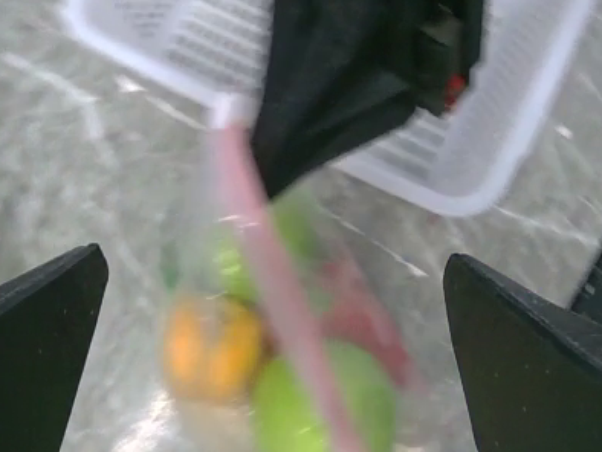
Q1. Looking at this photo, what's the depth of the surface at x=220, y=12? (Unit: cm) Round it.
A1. 54cm

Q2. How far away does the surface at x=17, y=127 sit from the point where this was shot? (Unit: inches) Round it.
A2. 21in

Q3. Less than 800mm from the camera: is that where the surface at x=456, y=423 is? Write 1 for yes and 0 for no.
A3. 1

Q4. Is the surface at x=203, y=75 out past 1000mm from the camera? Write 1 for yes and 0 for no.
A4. 0

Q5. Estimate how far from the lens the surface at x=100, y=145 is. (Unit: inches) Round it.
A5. 20in

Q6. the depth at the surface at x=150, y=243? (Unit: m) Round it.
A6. 0.50m

